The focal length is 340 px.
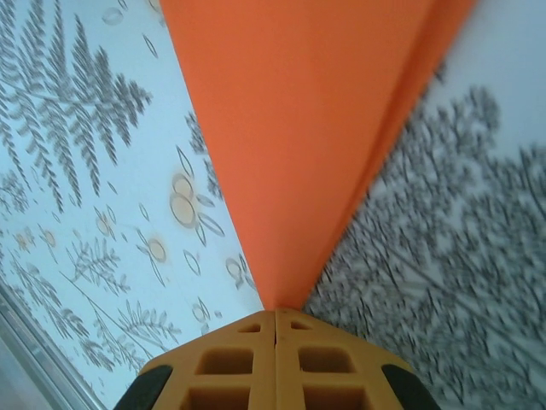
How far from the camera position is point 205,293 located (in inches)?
4.33

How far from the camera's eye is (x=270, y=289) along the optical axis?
90mm

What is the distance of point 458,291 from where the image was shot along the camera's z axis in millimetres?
65

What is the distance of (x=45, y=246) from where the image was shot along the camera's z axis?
6.94 inches

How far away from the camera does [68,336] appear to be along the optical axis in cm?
19.5

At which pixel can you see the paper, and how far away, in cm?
(299, 128), 7.2 cm

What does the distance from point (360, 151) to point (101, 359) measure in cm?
18.0

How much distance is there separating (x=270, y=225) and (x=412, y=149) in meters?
0.037

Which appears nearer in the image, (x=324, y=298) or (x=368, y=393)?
(x=368, y=393)

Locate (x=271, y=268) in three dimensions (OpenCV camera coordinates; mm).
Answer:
(-1, 17, 88)

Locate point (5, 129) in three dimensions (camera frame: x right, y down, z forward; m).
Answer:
(-0.131, -0.037, 0.163)

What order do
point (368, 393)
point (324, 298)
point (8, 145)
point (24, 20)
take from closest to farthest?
1. point (368, 393)
2. point (324, 298)
3. point (24, 20)
4. point (8, 145)

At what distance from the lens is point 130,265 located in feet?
0.434

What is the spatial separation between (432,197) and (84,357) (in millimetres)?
207

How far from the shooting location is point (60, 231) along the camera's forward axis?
16.0 centimetres

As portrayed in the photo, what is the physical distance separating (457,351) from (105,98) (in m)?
0.122

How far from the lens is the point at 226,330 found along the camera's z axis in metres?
0.078

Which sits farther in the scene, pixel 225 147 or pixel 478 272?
pixel 225 147
